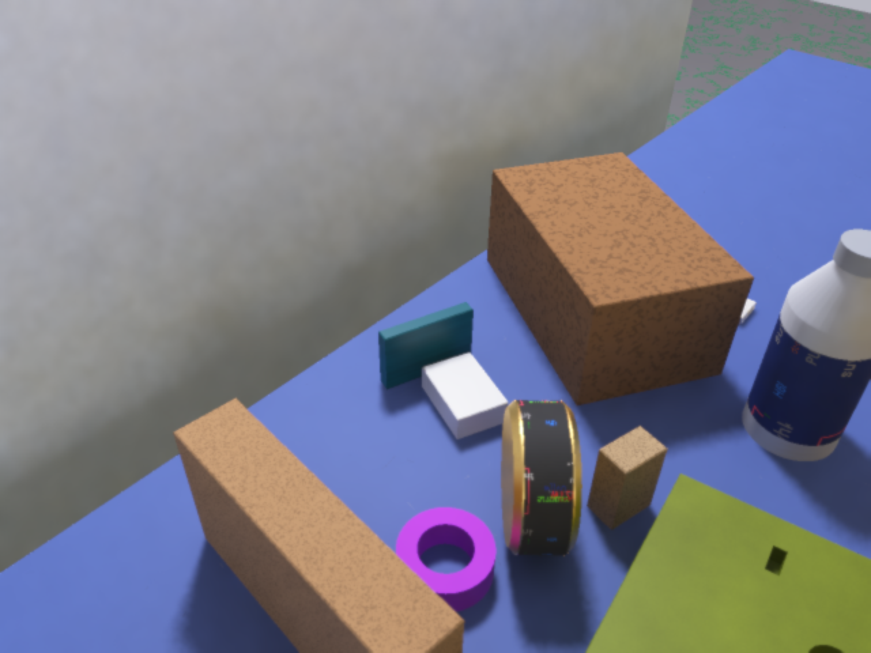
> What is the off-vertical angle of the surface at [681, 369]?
0°
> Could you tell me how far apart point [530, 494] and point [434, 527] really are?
0.072 meters
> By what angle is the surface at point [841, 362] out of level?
90°
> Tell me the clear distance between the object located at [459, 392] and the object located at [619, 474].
0.082 meters
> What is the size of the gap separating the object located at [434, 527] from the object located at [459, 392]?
0.069 meters
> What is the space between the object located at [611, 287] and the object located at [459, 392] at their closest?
0.052 meters
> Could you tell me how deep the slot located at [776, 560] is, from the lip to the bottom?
0.011 meters
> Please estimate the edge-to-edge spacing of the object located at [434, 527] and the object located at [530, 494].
0.006 meters
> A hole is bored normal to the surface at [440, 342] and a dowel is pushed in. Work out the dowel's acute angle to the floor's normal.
90°
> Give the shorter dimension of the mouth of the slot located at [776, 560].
0.007 meters
